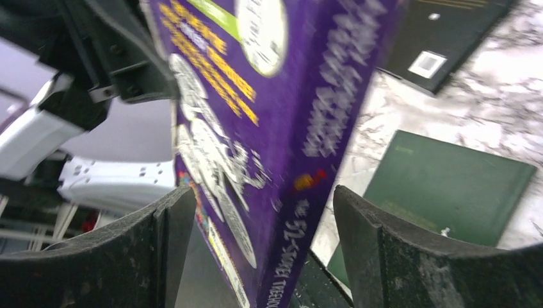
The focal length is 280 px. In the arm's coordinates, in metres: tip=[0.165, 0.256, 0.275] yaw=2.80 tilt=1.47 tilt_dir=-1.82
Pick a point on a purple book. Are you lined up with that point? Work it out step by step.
Purple book: pixel (272, 59)
Spot straight below the gripper: (263, 191)
Error right in the image ≈ 0.064 m
Error up in the image ≈ -0.001 m
Image right, in the arm's axes = (cos(yaw), sin(yaw)) = (cos(2.80), sin(2.80)) = (-0.942, 0.335)
Image up, in the arm's axes = (-sin(yaw), cos(yaw)) = (-0.335, -0.942)
Move = error right × image right + error up × image up = 0.064 × (-0.942, 0.335) + (-0.001) × (-0.335, -0.942) = (-0.060, 0.022) m
Target = tip + move = (0.165, 0.256) + (-0.060, 0.022) = (0.105, 0.278) m
Distance to move = √((-0.060)² + 0.022²) = 0.064 m
Lined up (within 0.02 m)? 0.064 ≥ 0.02, so no
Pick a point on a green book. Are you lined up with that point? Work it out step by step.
Green book: pixel (451, 187)
Spot straight below the gripper: (263, 191)
Error right in the image ≈ 0.045 m
Error up in the image ≈ 0.070 m
Image right, in the arm's axes = (cos(yaw), sin(yaw)) = (cos(2.80), sin(2.80)) = (-0.942, 0.335)
Image up, in the arm's axes = (-sin(yaw), cos(yaw)) = (-0.335, -0.942)
Move = error right × image right + error up × image up = 0.045 × (-0.942, 0.335) + 0.070 × (-0.335, -0.942) = (-0.066, -0.051) m
Target = tip + move = (0.165, 0.256) + (-0.066, -0.051) = (0.099, 0.205) m
Distance to move = √((-0.066)² + (-0.051)²) = 0.083 m
Lined up (within 0.02 m)? 0.083 ≥ 0.02, so no
